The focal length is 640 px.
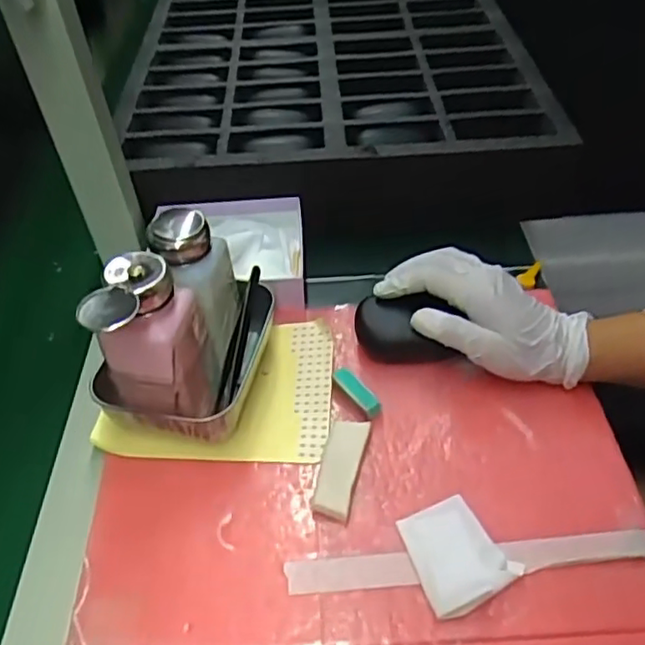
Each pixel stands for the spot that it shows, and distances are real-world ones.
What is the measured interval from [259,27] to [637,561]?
0.669m

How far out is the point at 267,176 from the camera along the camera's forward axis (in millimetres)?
556

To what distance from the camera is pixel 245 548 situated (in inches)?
15.27

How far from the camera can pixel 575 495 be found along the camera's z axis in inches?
16.03

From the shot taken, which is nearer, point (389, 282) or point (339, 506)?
point (339, 506)

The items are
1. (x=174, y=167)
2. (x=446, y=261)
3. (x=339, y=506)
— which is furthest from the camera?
(x=174, y=167)

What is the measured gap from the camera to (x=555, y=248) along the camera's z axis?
1.050 metres

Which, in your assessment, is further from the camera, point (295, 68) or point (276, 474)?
point (295, 68)

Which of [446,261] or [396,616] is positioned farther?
[446,261]

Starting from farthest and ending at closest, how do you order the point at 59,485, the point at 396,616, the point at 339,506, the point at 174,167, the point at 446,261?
the point at 59,485, the point at 174,167, the point at 446,261, the point at 339,506, the point at 396,616

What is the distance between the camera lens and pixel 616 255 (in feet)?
3.640

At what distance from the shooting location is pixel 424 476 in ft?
1.368

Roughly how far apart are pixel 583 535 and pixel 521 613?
6.4 cm

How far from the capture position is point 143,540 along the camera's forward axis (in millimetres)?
398

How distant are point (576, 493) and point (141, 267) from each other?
0.304 m

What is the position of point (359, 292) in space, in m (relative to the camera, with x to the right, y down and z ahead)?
(0.034, -0.027, 0.577)

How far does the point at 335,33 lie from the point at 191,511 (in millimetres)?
562

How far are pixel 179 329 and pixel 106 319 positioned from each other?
53 millimetres

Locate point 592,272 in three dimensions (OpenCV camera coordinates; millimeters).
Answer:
(474, -87, 1122)

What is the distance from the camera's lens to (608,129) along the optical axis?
2.432ft

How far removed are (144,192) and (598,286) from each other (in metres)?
0.882

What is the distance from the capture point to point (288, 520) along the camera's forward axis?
1.311ft

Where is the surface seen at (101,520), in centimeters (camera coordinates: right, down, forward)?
(-14.1, 12.6, 40.4)
